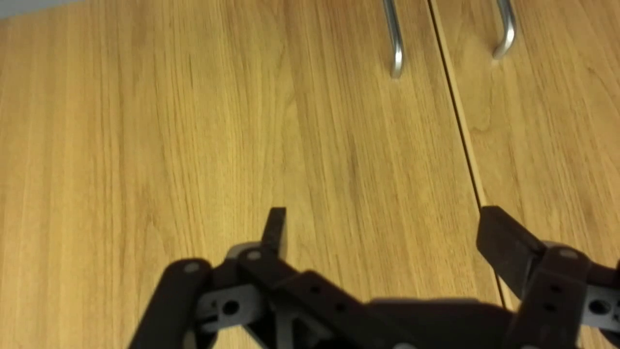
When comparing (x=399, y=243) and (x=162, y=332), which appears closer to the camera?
(x=162, y=332)

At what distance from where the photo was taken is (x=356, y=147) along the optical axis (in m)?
0.28

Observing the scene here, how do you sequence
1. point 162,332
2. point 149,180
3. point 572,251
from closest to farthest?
point 162,332
point 572,251
point 149,180

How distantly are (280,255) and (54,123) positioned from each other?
0.974ft

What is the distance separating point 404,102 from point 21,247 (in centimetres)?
33.8

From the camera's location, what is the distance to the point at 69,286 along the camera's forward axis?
285mm

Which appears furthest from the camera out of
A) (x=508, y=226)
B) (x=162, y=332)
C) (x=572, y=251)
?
(x=508, y=226)

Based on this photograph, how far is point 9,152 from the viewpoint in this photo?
1.041ft

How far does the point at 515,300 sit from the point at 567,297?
179mm

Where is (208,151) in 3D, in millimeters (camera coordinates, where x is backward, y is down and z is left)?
(-292, -20, 85)

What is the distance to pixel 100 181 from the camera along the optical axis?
300 millimetres

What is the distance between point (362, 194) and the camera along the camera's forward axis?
10.55 inches

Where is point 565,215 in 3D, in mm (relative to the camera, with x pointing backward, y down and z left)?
(-252, 29, -179)

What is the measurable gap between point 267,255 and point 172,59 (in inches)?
10.22

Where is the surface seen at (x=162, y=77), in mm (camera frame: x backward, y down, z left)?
(-311, -86, 131)

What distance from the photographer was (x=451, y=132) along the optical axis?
0.27 m

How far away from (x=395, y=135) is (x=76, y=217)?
269 millimetres

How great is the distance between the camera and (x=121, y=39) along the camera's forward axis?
0.32 metres

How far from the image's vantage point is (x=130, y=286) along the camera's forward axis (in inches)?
10.94

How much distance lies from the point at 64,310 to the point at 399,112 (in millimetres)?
307

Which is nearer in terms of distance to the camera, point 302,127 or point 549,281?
point 549,281

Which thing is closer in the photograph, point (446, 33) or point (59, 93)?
point (446, 33)

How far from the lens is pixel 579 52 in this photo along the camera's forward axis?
0.883 ft
